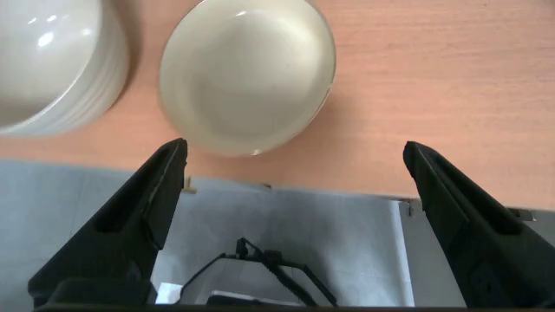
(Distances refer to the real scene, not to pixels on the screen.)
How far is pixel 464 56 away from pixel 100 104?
0.300 metres

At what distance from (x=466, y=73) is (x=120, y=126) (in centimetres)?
30.2

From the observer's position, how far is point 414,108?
8.72 inches

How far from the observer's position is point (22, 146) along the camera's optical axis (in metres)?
0.279

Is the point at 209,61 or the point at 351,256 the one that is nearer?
the point at 209,61

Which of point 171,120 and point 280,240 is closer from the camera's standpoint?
point 171,120

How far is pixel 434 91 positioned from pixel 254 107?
0.145 metres

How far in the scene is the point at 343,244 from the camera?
0.928 m

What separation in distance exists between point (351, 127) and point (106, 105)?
0.209m

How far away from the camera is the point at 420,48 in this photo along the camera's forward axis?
0.236m

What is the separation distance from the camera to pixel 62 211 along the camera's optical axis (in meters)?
0.581

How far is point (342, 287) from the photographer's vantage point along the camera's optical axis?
90.7 centimetres

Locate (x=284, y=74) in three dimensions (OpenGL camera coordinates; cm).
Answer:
(0.6, 7.0, -24.9)

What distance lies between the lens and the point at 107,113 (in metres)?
0.271

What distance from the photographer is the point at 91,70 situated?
0.663 feet

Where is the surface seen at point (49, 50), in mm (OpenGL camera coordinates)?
(-226, 103, -278)

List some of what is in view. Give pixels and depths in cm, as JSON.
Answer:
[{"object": "deep cream bowl", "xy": [52, 65], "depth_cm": 27.5}, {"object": "shallower pale bowl", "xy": [247, 74], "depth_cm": 25.6}]
